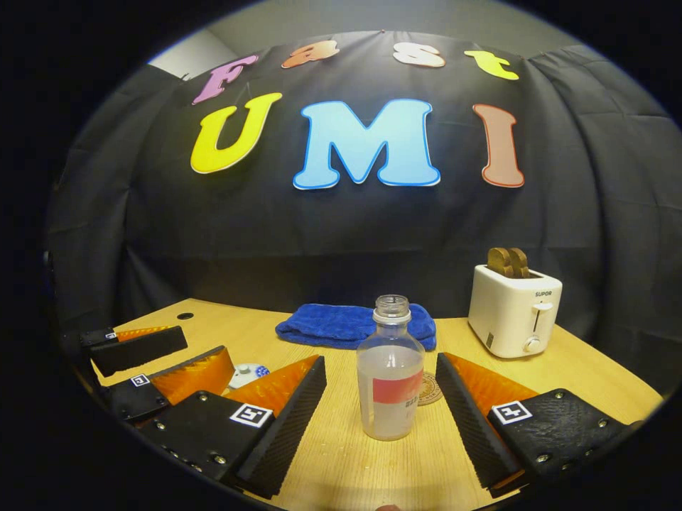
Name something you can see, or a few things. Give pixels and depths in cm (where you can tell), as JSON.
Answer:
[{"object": "white toaster", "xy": [514, 312], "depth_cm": 26.0}, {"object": "blue towel", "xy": [354, 326], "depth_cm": 43.3}, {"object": "wooden tabletop", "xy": [590, 383]}, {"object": "coaster", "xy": [429, 389], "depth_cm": 24.7}, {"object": "water bottle", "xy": [390, 380]}]

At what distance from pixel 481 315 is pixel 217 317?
654mm

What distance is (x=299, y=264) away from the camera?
21.58 inches

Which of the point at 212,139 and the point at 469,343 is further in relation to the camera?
the point at 212,139

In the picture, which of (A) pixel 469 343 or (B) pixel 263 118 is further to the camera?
(B) pixel 263 118

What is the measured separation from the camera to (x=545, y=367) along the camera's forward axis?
8.27 inches

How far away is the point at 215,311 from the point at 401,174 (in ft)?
2.166

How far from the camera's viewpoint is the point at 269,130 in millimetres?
517

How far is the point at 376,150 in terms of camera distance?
0.477 m

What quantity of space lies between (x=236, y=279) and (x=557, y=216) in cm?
95.5

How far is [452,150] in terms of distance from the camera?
0.450 metres

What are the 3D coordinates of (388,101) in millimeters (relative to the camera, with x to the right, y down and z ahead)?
(101, -467, 455)

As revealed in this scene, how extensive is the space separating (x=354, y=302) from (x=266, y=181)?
1.362 ft

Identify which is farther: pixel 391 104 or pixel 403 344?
pixel 391 104

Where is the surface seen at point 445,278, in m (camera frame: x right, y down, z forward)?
(0.247, 0.063, 0.494)

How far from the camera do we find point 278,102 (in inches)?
19.82

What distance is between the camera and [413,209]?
0.484 meters

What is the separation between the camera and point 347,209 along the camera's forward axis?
0.506 m
